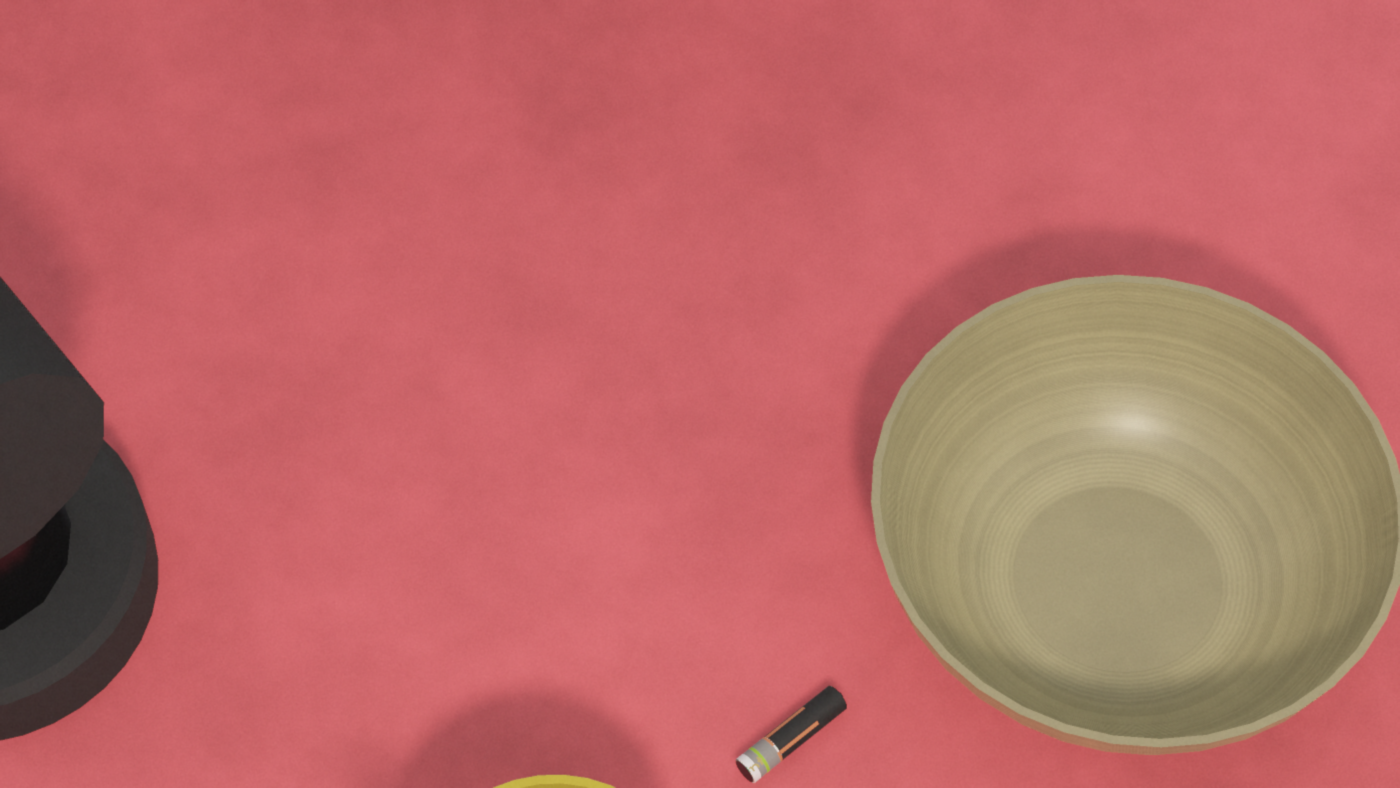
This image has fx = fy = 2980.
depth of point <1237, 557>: 1083 mm.
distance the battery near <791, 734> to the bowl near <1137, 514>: 157 mm.
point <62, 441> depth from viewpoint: 946 mm.
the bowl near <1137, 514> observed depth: 1094 mm.
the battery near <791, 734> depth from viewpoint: 1043 mm.
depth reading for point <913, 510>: 1064 mm.
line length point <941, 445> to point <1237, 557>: 116 mm.
